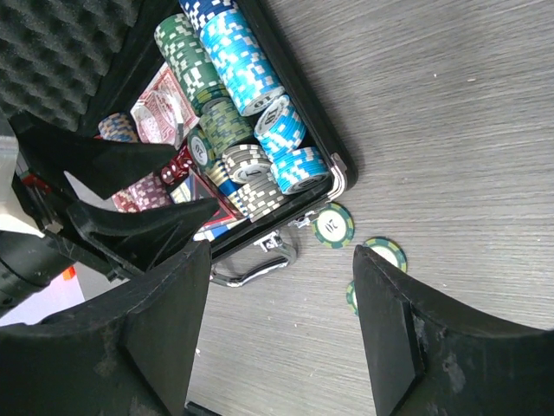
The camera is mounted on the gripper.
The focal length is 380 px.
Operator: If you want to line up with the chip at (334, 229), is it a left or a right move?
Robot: Right.
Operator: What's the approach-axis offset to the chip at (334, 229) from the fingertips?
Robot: 0.103 metres.
